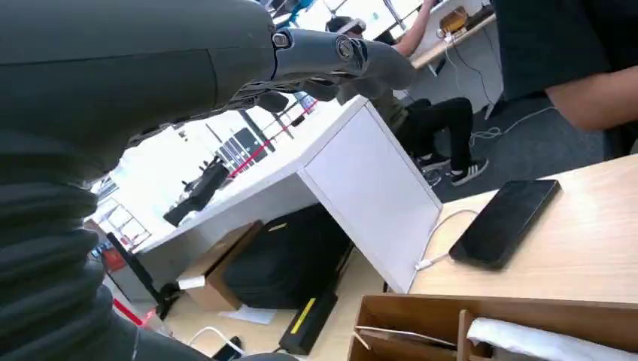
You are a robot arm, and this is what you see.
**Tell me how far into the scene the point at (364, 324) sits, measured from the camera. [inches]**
10.2 in

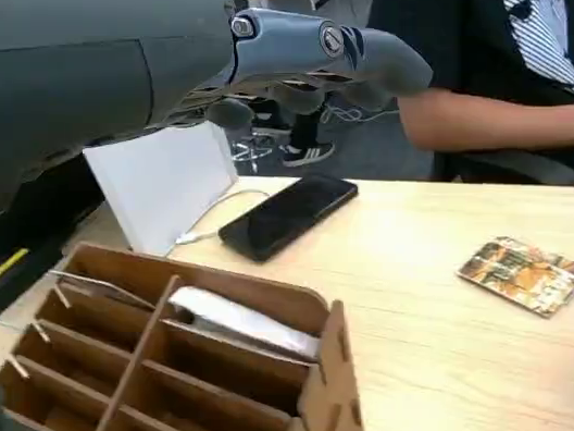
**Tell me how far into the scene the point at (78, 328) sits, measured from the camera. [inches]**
12.5 in

